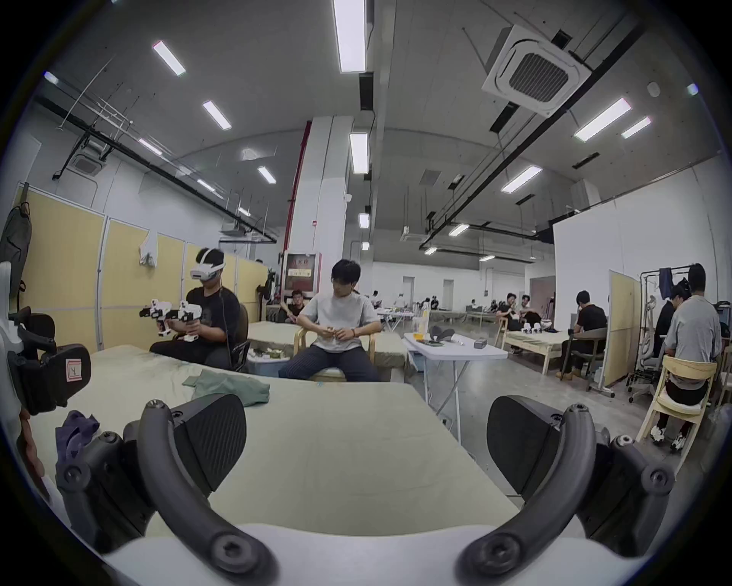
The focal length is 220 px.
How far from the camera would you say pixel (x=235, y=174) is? I'd estimate 6.36 m.
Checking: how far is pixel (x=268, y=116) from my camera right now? Its depth is about 3.92 m.
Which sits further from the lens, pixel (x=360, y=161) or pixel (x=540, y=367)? The more distant is pixel (x=360, y=161).
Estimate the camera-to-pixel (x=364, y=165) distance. 3.68 m.
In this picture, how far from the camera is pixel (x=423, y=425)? Roughly 0.68 m from the viewpoint.
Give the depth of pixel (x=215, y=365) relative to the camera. Its depth is about 1.05 m.
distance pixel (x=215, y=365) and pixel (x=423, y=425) Roughly 1.17 m.
